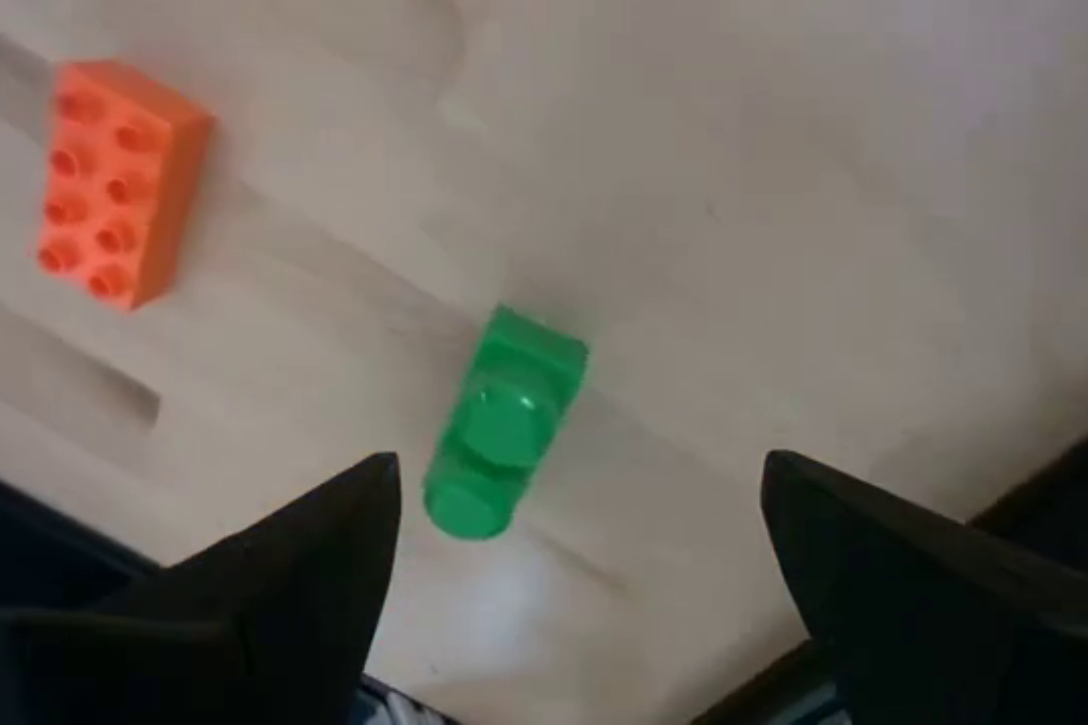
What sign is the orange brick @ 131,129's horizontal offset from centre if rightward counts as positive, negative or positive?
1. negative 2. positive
1. negative

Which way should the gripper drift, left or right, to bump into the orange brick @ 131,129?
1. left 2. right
1. left

